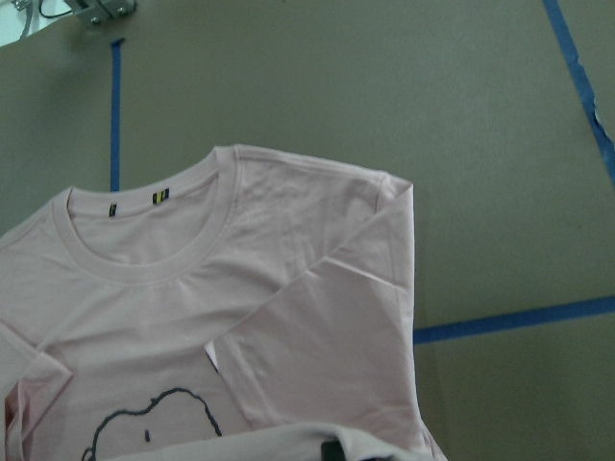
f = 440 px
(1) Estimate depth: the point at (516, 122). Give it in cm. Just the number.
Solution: 33.2
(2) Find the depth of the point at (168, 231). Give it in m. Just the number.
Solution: 0.385
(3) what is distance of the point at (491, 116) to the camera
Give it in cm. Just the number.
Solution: 33.9
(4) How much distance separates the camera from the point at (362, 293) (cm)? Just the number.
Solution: 32.0
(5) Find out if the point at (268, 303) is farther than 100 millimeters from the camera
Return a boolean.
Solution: True
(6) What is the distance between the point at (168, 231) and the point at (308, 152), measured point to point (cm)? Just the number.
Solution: 13.9
